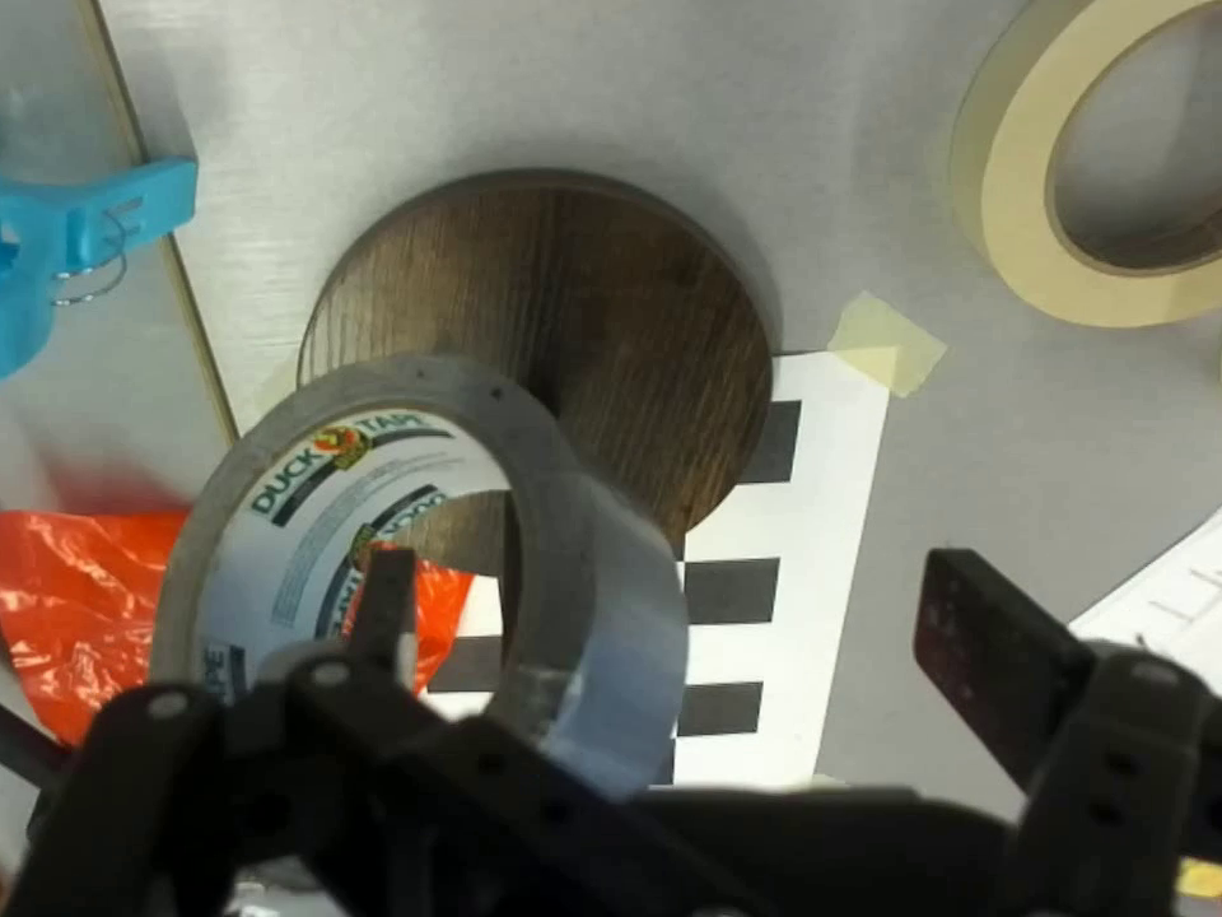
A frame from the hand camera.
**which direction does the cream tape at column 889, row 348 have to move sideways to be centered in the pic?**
Left.

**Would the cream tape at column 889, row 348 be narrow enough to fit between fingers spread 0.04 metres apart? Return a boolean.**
True

